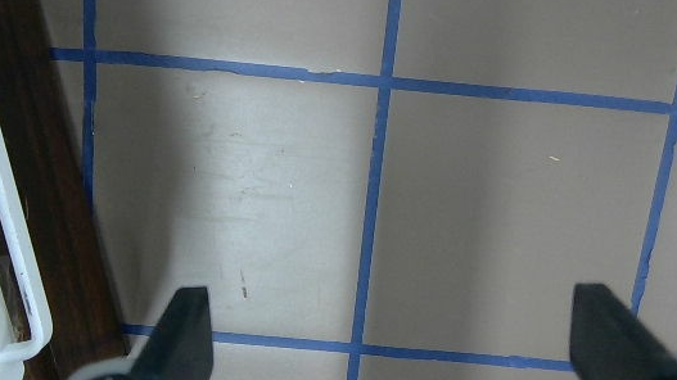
the handle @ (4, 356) distance along gripper axis - 162 millimeters
TCP centering move for the handle - 213 millimeters left; 115 millimeters down
